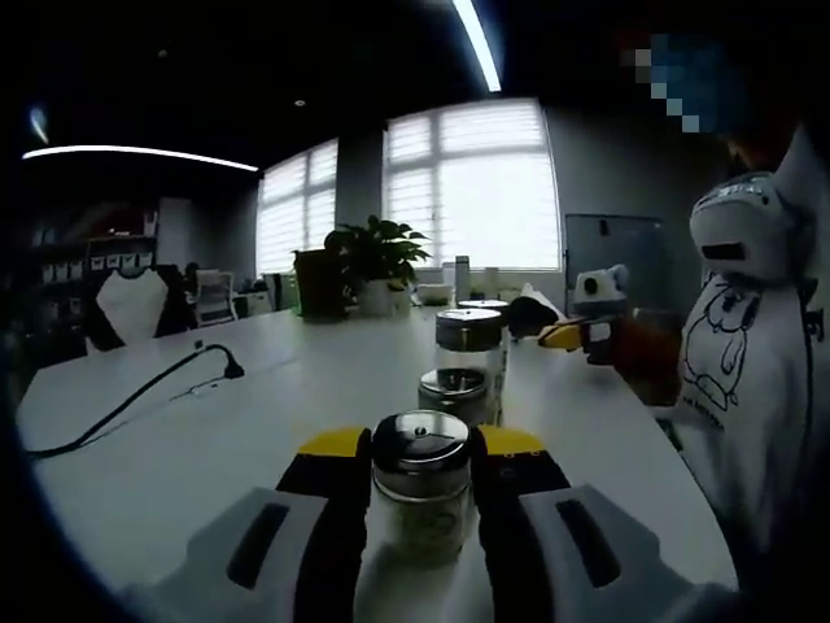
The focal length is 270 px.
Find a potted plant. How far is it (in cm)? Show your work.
Location: (379, 252)
Opposite edges: (335, 230), (408, 284)
Size in the image = √((408 - 335)² + (284 - 230)²) = 91 px
Real size ≈ 34.5 cm
Distance from the camera = focal length · real size / size in the image = 270 · 34.5 / 91 = 102.4 cm
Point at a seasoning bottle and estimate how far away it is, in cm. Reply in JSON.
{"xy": [419, 447], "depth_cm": 10.6}
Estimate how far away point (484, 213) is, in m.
2.385
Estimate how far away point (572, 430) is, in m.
0.233
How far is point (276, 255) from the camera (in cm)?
348.6
